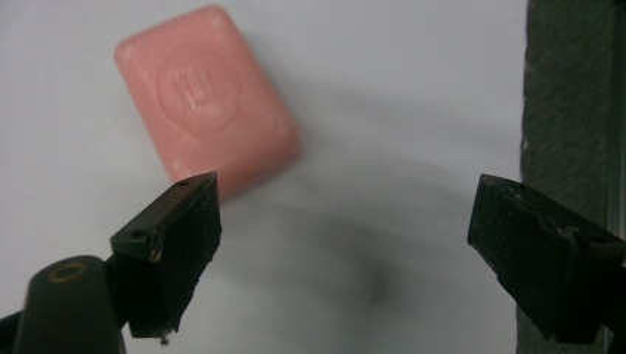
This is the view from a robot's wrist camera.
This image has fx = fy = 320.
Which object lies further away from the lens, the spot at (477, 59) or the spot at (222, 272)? The spot at (477, 59).
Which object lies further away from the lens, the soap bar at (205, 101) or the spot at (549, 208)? The soap bar at (205, 101).
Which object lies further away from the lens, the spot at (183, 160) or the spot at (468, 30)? The spot at (468, 30).
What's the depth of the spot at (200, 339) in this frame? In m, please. 0.129 meters.
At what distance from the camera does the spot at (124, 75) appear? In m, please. 0.131 meters.
